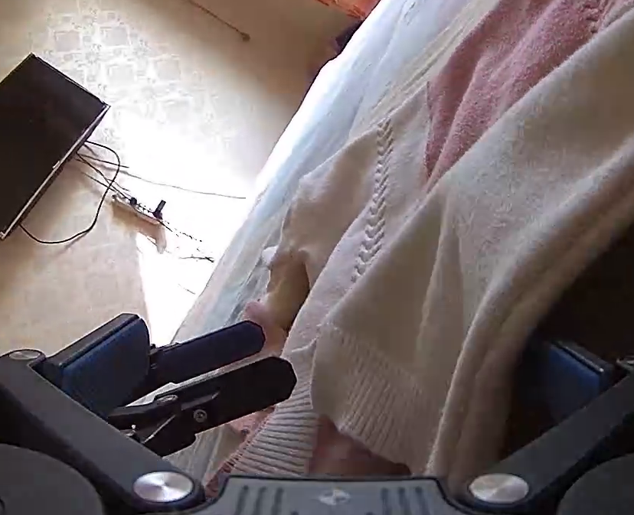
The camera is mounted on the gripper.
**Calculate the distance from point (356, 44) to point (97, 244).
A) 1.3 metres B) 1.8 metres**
A)

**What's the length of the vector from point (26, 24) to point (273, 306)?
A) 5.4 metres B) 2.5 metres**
B)

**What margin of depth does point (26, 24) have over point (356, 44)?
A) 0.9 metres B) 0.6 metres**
A)

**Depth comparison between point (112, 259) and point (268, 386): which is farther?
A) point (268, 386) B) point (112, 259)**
B)

